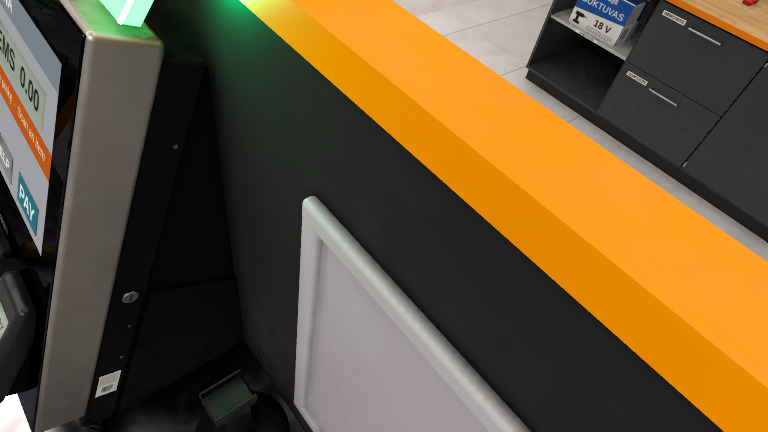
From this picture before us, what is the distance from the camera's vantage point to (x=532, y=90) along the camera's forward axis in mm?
3424

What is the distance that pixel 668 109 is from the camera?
9.149ft

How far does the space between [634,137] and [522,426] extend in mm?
3132

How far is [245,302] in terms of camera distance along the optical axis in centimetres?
81.1

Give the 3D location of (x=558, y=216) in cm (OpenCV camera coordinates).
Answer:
(8.0, 0.0, 22.6)

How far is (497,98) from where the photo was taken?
0.28m

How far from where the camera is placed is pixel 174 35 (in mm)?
511

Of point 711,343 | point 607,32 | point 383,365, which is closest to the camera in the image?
point 711,343

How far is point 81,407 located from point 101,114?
507mm

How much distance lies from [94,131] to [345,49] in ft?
0.97

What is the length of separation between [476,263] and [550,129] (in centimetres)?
8.9

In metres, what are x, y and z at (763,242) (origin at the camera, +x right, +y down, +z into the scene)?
(2.111, 0.147, 2.728)

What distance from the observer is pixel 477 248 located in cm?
29.2

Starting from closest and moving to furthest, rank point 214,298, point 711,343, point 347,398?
1. point 711,343
2. point 347,398
3. point 214,298

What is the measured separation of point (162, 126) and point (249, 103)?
10.8cm

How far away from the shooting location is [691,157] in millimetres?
2797

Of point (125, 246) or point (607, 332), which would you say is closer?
point (607, 332)

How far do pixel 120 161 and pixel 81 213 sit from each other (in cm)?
7.1

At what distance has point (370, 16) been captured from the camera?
32.3cm

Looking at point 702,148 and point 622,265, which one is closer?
point 622,265

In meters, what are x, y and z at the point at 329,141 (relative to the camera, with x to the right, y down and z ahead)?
(-0.042, -0.057, 0.378)

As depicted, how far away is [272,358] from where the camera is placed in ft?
2.70

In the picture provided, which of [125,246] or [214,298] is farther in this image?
[214,298]
